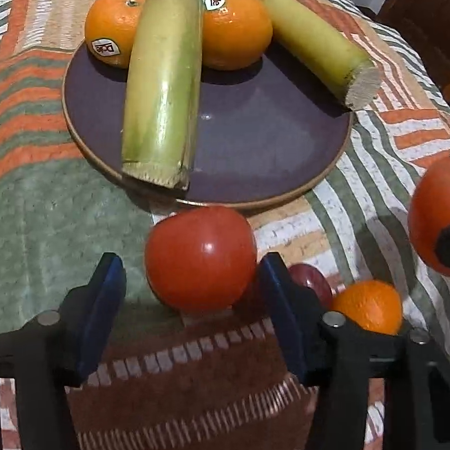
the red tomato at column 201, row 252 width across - 4.4 centimetres
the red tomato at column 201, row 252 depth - 10.5 centimetres
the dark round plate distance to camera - 18.6 centimetres
